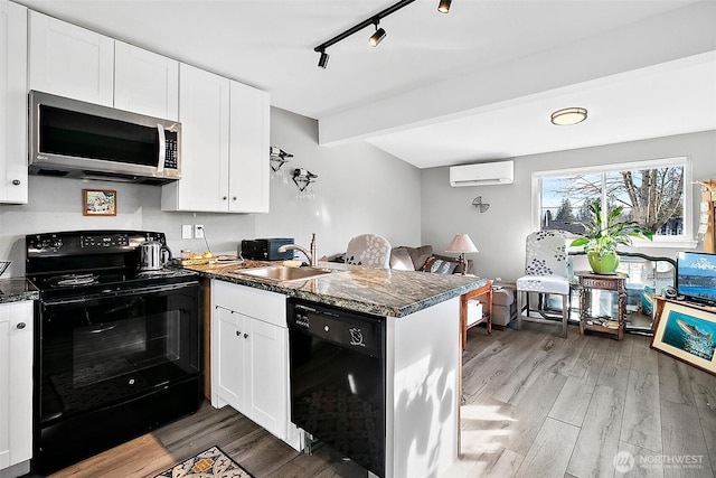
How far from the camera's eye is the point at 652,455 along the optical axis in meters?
1.84

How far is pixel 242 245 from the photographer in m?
3.11

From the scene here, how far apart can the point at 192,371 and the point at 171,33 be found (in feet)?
6.99

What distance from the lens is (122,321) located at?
1.91 m

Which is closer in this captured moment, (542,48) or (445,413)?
(445,413)

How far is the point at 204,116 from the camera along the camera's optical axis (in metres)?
2.57

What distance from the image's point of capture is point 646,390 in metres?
2.58

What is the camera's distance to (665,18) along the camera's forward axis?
194 cm

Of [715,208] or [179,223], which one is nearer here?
[179,223]

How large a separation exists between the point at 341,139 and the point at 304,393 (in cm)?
265

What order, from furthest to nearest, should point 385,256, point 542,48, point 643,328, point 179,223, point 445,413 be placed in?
1. point 643,328
2. point 385,256
3. point 179,223
4. point 542,48
5. point 445,413

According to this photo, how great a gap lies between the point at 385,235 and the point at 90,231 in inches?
139

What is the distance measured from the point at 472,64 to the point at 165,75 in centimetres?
216

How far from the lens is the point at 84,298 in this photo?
175 cm

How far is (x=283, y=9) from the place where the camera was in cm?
197

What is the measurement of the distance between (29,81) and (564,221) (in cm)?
535

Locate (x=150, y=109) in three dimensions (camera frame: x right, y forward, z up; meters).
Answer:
(-1.37, 2.29, 0.86)

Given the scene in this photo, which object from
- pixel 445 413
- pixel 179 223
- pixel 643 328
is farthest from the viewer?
pixel 643 328

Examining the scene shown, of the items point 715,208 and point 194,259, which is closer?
point 194,259

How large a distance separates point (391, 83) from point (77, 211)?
245 centimetres

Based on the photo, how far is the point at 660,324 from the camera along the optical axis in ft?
10.7

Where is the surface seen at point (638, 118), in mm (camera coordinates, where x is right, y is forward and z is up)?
(2739, 3385, 1181)

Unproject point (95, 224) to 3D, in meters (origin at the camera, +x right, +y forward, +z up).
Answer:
(-1.76, 2.32, 0.10)
